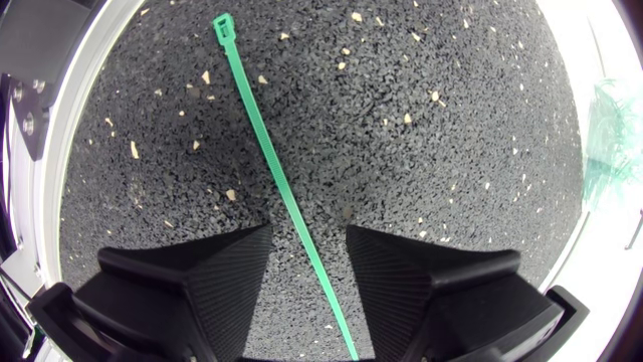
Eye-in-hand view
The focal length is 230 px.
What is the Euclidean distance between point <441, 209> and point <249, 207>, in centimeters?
11.1 centimeters.
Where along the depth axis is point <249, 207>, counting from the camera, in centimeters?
11.0 centimeters.
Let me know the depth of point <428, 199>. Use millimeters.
119 millimeters.
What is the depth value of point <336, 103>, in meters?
0.101 meters.
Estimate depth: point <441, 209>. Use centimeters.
12.2 centimeters.
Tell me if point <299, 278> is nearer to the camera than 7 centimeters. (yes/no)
No.
